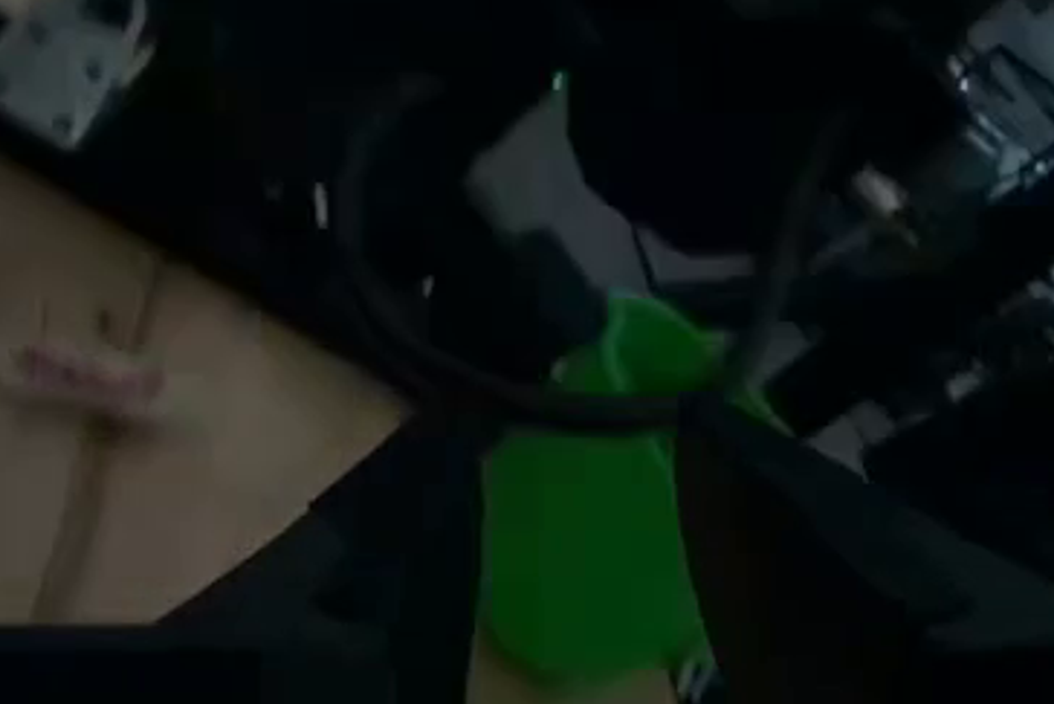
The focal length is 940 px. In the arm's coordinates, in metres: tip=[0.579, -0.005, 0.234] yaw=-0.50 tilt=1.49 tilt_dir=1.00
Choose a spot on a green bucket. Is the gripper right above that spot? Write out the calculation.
Green bucket: at (580, 508)
Spot straight below the gripper: below the picture
Error right in the picture ≈ 0.141 m
Error up in the picture ≈ 0.207 m
Picture right, in the arm's axes = (cos(yaw), sin(yaw)) = (cos(-0.50), sin(-0.50)) = (0.878, -0.479)
Picture up, in the arm's axes = (-sin(yaw), cos(yaw)) = (0.479, 0.878)
Move = error right · picture right + error up · picture up = 0.141 · (0.878, -0.479) + 0.207 · (0.479, 0.878) = (0.223, 0.114) m
Goal = tip + move = (0.579, -0.005) + (0.223, 0.114) = (0.802, 0.109) m
Length of the move = √(0.223² + 0.114²) = 0.250 m
Lined up (within 0.02 m)? 0.250 ≥ 0.02, so no
